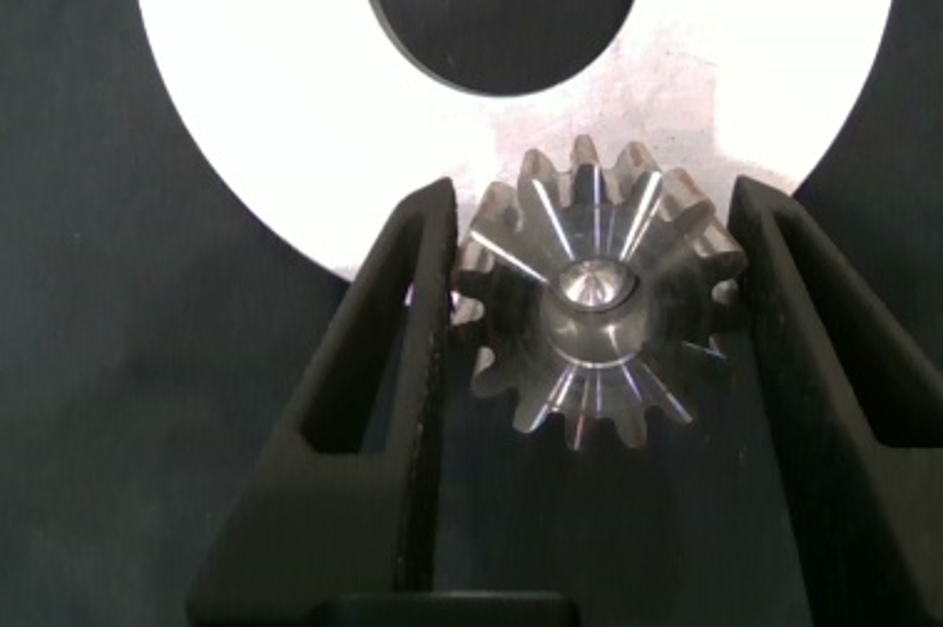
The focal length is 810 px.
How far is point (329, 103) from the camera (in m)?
0.150
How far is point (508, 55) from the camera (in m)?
0.152
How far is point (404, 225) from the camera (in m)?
0.113
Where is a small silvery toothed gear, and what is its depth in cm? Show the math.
Pixel: (600, 264)
Edge pixels: (459, 254), (725, 328)
Apparent span = √((725 − 459)² + (328 − 254)²) = 276 px
True span ≈ 3.9 cm
Distance from the camera = focal length × true span / apparent span = 810 × 3.9 / 276 = 11.4 cm
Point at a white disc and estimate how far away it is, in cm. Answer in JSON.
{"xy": [722, 80], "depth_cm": 14.1}
